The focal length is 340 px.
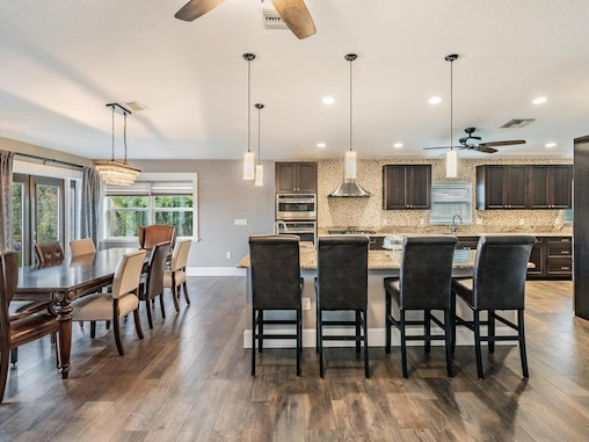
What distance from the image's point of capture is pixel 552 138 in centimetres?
541

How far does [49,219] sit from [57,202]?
0.38 m

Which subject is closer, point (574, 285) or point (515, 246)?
point (515, 246)

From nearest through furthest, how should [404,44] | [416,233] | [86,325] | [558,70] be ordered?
[404,44]
[558,70]
[86,325]
[416,233]

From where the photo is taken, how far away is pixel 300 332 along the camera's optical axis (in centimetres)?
268

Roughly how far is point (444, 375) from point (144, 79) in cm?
353

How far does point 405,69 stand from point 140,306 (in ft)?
14.3

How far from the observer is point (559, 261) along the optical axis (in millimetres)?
6129

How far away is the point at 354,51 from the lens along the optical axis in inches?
102

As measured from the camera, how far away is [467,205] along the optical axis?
7032 mm

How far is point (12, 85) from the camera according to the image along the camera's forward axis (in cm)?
316

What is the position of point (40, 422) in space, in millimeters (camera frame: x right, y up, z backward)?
(-1531, -1214, -2099)

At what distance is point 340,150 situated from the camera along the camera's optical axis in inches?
246

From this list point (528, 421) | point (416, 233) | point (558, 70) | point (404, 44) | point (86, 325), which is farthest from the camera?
point (416, 233)

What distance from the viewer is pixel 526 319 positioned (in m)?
3.95

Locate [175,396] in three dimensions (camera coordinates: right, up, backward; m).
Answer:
(-0.81, -1.20, -2.38)

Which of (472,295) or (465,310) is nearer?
(472,295)

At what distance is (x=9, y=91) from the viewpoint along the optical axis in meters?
3.29

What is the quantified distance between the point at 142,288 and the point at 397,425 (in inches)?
118

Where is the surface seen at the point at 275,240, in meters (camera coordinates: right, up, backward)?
(-0.14, -0.15, -2.60)

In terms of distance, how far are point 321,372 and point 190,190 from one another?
17.9 feet

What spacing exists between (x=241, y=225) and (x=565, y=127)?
563 cm
